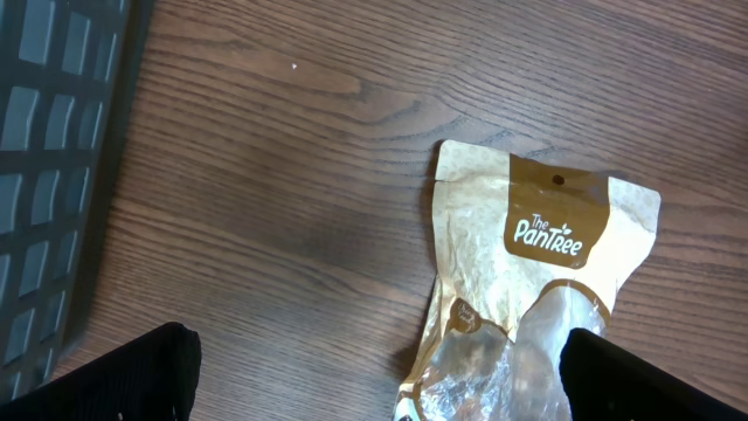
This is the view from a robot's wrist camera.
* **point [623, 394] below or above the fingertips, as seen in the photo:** below
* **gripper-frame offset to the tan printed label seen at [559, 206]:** right: 11.1 centimetres, down: 2.5 centimetres and forward: 13.6 centimetres
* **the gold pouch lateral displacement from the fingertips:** right: 10.3 centimetres
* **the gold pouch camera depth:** 22.8 centimetres
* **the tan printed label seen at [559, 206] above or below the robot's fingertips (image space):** above
